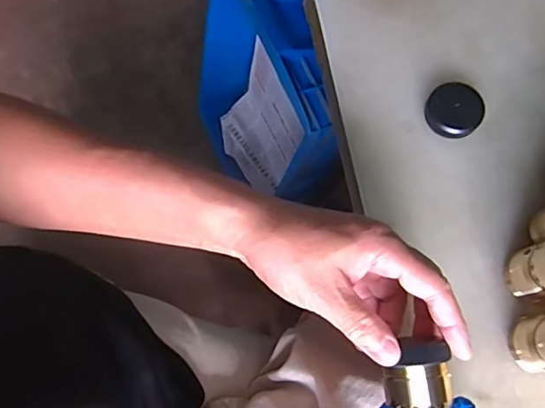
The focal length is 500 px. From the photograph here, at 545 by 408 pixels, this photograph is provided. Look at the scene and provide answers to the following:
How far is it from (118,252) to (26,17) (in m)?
0.787

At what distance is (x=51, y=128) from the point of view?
31.4 centimetres

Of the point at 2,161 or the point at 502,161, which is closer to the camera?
the point at 2,161

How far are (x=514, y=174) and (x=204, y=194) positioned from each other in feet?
0.858

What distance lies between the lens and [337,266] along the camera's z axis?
28.9 centimetres

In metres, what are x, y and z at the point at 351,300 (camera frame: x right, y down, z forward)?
(0.046, 0.057, 0.291)

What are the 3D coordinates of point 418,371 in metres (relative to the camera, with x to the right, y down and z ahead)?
(0.087, 0.101, 0.294)

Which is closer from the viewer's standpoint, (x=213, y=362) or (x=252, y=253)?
(x=252, y=253)

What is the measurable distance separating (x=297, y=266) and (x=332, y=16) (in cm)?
26.5

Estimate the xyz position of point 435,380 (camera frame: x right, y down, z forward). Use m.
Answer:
(0.098, 0.106, 0.295)

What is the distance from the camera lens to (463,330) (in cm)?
29.9

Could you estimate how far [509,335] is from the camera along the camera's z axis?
375 mm

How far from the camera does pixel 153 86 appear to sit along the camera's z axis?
4.482ft

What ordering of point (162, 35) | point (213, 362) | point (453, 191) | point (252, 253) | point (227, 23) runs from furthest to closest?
point (162, 35)
point (227, 23)
point (213, 362)
point (453, 191)
point (252, 253)

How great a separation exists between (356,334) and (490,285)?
152 millimetres

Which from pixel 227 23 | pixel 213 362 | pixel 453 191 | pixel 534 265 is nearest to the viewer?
pixel 534 265

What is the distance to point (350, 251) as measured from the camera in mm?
289

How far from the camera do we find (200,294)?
1.107 m

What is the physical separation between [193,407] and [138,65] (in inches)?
42.50

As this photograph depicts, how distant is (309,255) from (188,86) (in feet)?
3.871

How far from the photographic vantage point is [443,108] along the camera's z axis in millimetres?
411

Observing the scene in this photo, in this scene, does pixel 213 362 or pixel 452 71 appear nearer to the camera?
pixel 452 71

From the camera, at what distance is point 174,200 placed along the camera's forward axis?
0.300 m
